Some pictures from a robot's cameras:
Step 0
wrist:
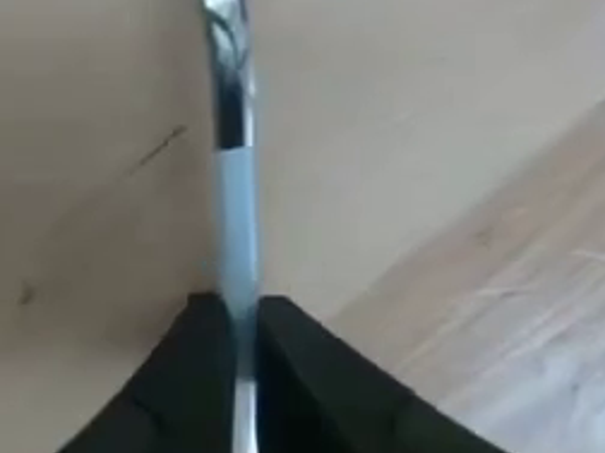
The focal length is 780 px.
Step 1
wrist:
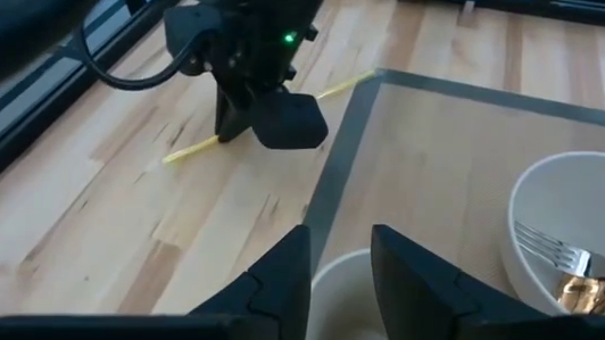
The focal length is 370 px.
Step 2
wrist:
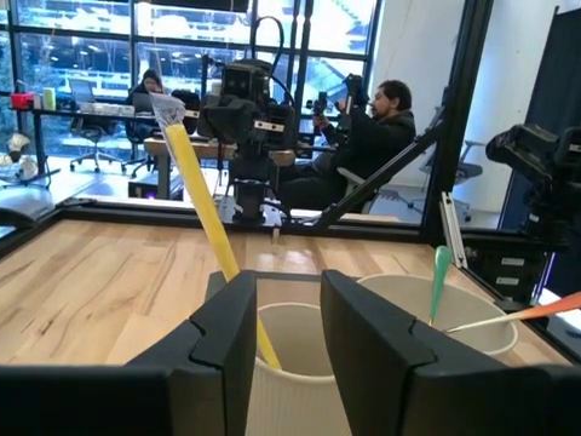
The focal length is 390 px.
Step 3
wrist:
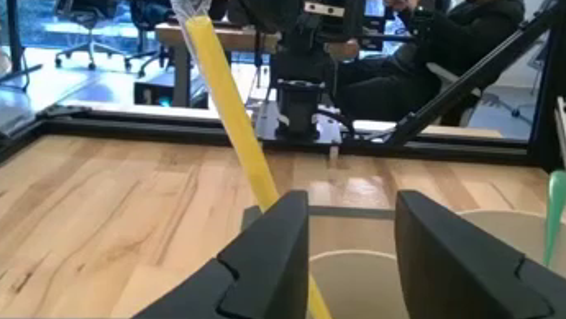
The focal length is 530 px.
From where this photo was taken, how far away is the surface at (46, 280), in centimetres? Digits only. 45.1
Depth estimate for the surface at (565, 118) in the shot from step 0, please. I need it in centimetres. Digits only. 13.5
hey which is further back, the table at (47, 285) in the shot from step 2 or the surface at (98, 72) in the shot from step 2 surface at (98, 72) in the shot from step 2
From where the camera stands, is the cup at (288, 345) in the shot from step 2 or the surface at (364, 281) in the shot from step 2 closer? cup at (288, 345) in the shot from step 2
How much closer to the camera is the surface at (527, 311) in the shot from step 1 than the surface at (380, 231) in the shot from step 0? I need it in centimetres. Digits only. 6.5
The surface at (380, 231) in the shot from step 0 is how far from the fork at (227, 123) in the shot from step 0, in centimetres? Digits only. 3.2
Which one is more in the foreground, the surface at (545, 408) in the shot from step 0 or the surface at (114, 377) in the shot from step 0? surface at (114, 377) in the shot from step 0
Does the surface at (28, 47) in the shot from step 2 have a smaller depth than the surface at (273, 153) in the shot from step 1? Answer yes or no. No
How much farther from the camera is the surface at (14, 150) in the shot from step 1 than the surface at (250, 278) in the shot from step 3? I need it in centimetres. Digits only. 32.3
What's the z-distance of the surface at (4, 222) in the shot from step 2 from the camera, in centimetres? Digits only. 61.8
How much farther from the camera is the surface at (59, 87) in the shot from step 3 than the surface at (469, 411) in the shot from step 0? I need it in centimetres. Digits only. 332.2
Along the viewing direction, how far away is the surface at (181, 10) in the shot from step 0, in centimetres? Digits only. 9.8
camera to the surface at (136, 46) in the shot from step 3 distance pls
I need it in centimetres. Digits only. 388.3
